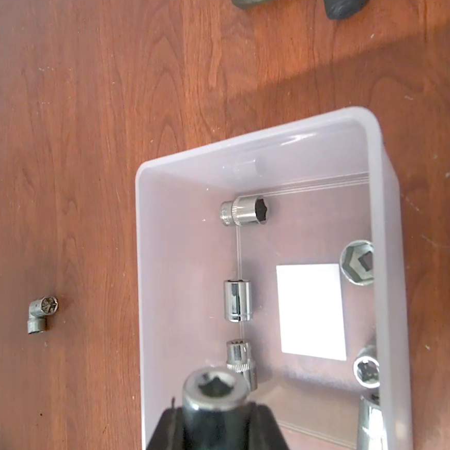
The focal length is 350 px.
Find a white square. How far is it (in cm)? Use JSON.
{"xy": [309, 284], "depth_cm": 18.5}
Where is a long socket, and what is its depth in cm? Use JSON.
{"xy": [216, 390], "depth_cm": 7.8}
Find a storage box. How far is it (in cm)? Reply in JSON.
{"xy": [319, 168], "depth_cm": 15.9}
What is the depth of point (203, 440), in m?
0.07
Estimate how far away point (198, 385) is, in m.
0.08
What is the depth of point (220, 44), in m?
0.23
